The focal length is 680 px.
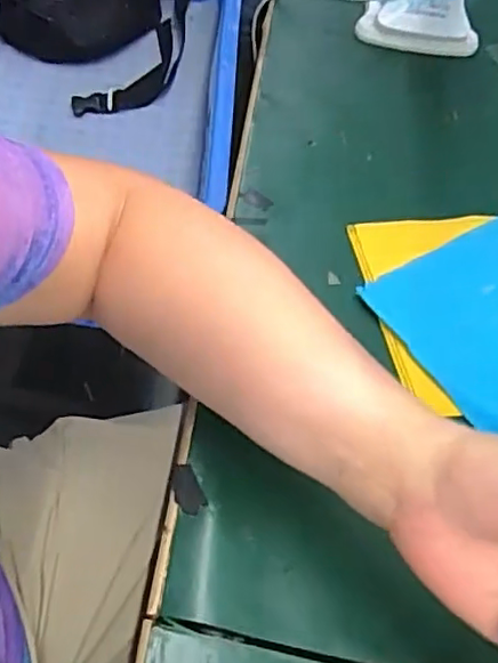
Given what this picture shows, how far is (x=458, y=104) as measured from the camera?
0.613 metres

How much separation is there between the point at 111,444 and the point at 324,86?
0.351 metres

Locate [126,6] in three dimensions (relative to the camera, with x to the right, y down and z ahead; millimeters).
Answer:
(-173, -460, 918)

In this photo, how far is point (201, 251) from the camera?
0.358m

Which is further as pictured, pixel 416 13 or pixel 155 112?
pixel 155 112

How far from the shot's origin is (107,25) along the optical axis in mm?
907

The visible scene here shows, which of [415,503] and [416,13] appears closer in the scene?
[415,503]

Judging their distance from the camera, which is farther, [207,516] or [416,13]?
[416,13]

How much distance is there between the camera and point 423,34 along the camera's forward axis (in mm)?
635

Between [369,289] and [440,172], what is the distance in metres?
0.140

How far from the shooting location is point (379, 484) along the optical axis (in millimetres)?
310

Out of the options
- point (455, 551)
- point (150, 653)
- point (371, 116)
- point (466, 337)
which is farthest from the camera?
point (371, 116)

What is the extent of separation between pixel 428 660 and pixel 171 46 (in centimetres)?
80.2

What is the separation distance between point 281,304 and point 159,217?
0.081 metres

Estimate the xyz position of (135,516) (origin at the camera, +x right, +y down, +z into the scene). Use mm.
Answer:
(-84, 132, 497)

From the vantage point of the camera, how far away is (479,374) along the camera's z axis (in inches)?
19.04

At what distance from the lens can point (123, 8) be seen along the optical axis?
0.919 m

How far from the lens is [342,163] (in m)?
0.554

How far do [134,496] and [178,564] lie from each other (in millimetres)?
142

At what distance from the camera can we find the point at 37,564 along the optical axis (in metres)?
0.479

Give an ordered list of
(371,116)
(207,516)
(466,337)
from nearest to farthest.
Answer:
(207,516) → (466,337) → (371,116)

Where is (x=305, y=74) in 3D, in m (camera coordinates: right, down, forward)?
(0.047, -0.226, 0.596)

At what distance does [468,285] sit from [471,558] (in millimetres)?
256
